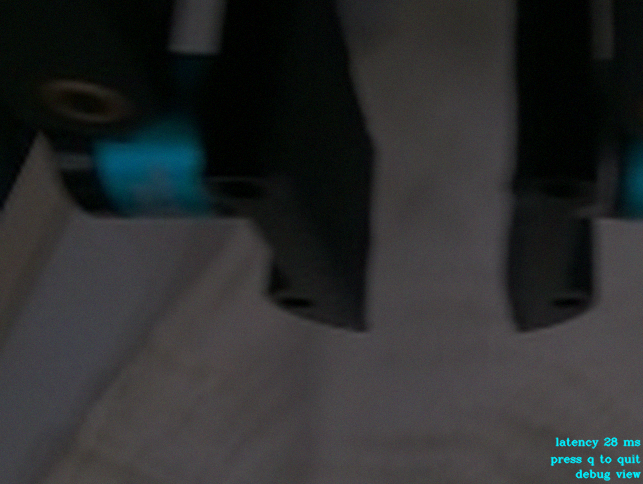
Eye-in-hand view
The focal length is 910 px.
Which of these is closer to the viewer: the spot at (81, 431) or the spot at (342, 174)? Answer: The spot at (342, 174).
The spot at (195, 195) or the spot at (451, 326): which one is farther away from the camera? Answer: The spot at (451, 326).
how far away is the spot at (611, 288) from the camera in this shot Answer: About 0.159 m.
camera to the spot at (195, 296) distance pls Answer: About 0.174 m.
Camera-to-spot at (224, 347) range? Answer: About 0.180 m.
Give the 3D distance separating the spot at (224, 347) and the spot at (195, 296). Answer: About 0.012 m.
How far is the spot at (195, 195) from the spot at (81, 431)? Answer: About 0.127 m.
